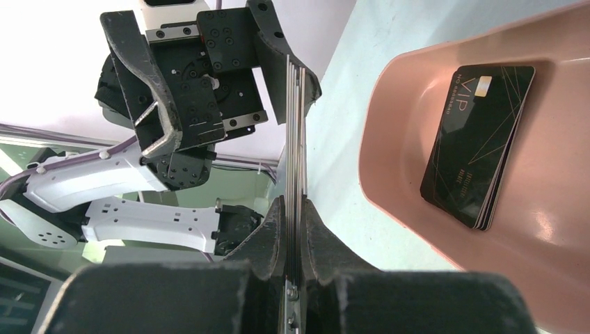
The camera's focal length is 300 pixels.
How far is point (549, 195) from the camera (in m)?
0.129
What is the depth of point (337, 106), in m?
0.443
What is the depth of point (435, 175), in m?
0.196
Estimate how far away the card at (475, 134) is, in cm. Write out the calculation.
Actual size ≈ 8.5 cm
Edges: (452, 215), (496, 65)
Size in pixels = √((496 − 452)² + (215 − 65)²) = 156 px
Depth = focal length × actual size ÷ size in pixels = 300 × 8.5 ÷ 156 = 16.3 cm
